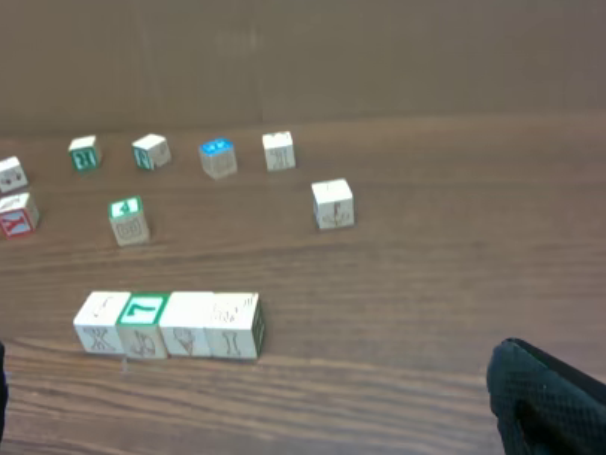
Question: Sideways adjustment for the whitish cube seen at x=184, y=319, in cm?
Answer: 4.7 centimetres to the left.

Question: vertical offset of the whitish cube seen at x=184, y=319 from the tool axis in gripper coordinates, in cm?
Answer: 13.0 centimetres down.

